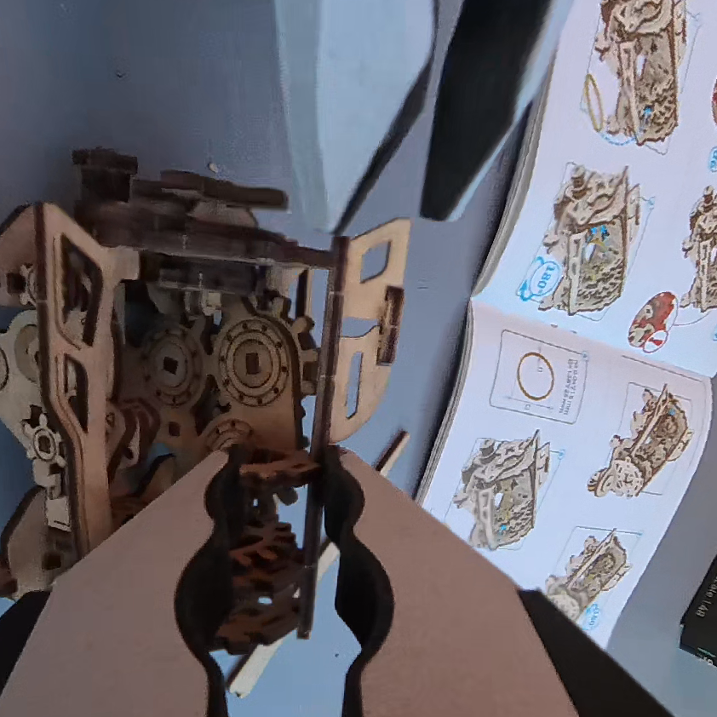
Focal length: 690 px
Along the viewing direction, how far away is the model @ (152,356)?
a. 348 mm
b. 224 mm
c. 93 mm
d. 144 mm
d. 144 mm

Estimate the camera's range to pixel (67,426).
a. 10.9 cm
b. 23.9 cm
a. 10.9 cm

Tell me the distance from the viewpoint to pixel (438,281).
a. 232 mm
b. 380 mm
a. 232 mm

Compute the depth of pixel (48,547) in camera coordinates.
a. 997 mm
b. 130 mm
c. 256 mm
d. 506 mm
b. 130 mm

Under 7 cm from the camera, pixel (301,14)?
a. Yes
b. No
b. No

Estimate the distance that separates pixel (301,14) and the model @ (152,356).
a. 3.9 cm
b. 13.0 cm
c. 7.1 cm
c. 7.1 cm

